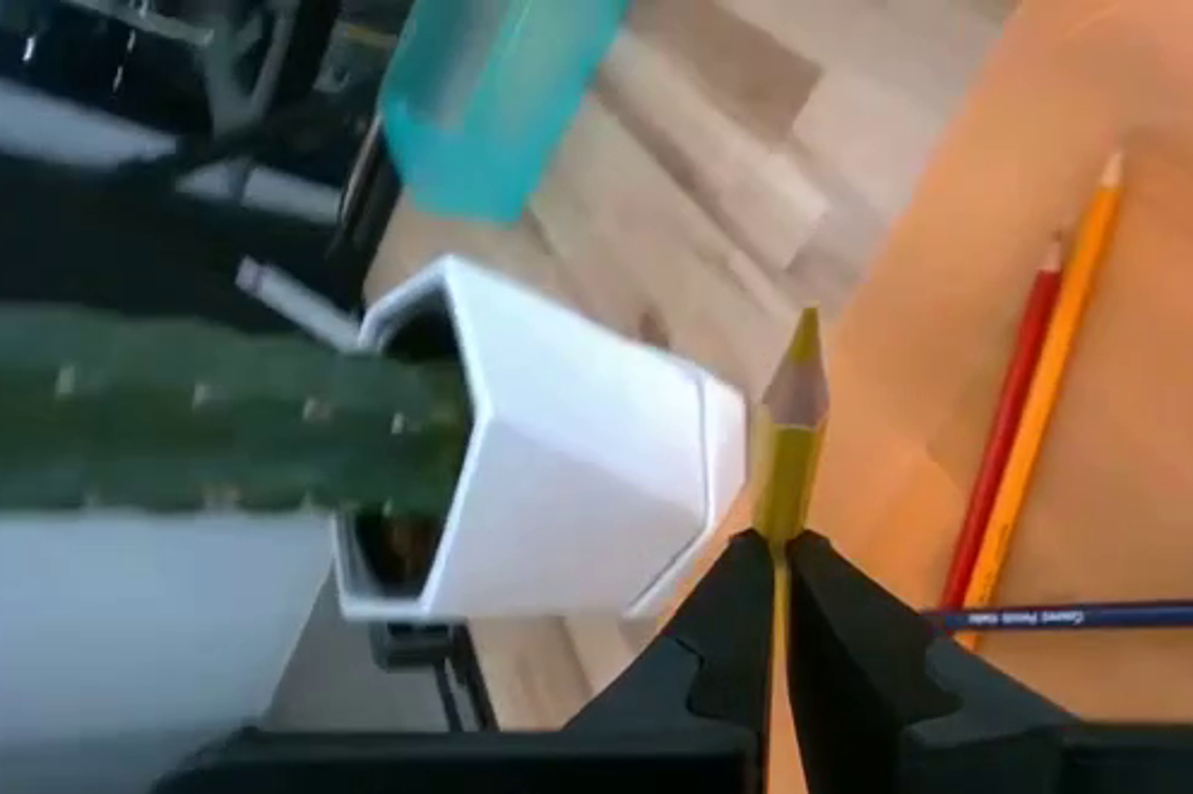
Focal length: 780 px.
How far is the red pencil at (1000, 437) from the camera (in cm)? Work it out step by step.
True span ≈ 12.5 cm
Edge pixels: (949, 608), (1059, 241)
Apparent span = √((1059 − 949)² + (608 − 241)²) = 383 px
Distance from the camera = focal length × true span ÷ apparent span = 780 × 12.5 ÷ 383 = 25.5 cm
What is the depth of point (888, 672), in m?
0.067
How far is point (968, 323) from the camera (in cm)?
26.1
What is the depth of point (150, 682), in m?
3.043
